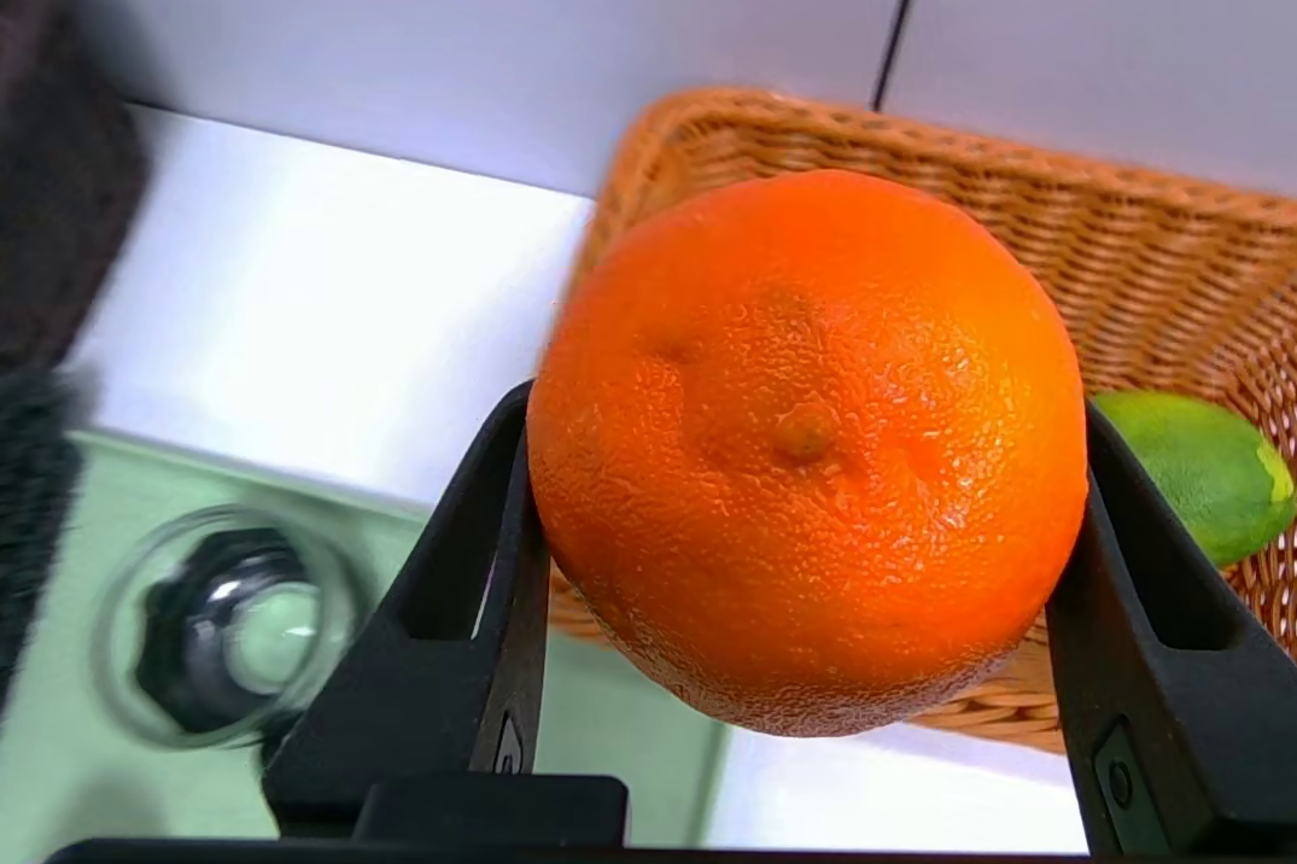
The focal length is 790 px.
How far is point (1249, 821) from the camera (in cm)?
6.7
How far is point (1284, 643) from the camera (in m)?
0.278
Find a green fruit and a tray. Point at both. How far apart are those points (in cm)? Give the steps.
Green fruit: pixel (1204, 471), depth ≈ 24.8 cm
Tray: pixel (35, 792), depth ≈ 27.7 cm
Gap across the image ≈ 41.3 cm
Depth gap = 27.7 - 24.8 = 2.9 cm
Distance = sqrt(gap across the image^2 + depth gap^2) = sqrt(41.3^2 + 2.9^2) = 41.4 cm
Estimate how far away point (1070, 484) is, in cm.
9.2
